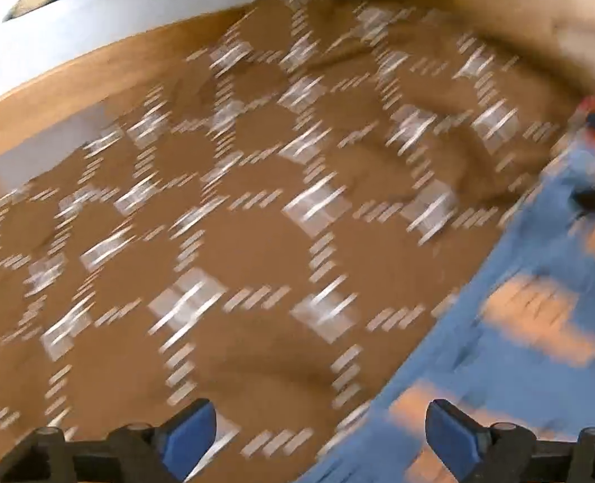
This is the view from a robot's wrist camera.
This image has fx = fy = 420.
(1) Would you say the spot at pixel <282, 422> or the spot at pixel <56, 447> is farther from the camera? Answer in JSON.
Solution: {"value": "spot at pixel <282, 422>"}
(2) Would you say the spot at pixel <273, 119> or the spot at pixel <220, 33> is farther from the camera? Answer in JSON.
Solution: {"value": "spot at pixel <220, 33>"}
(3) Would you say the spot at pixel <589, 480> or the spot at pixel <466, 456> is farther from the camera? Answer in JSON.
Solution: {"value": "spot at pixel <466, 456>"}
